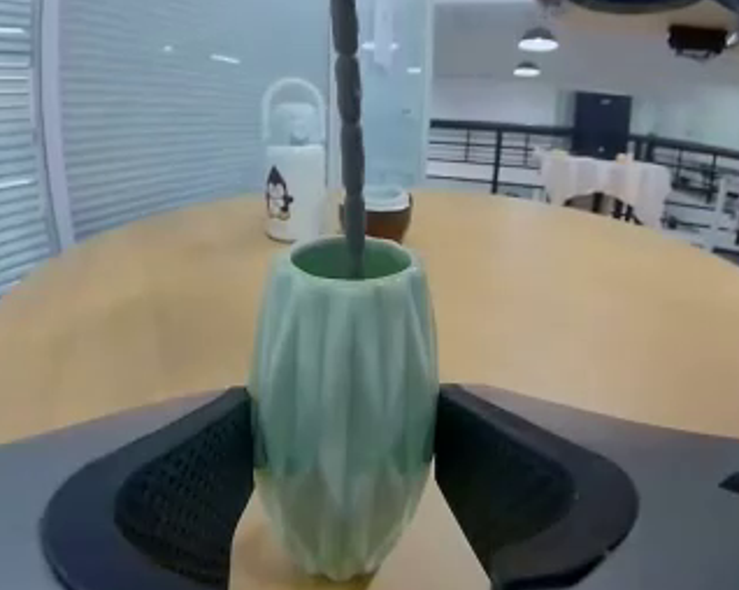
Quick check: how far is point (354, 328) from point (214, 412), in centimetres?
3.9 cm
Quick check: how far is point (268, 358) from point (240, 240), in centimetres?
41.6 cm
Quick check: how far is point (461, 291) from point (298, 82), in centimetres?
33.6 cm
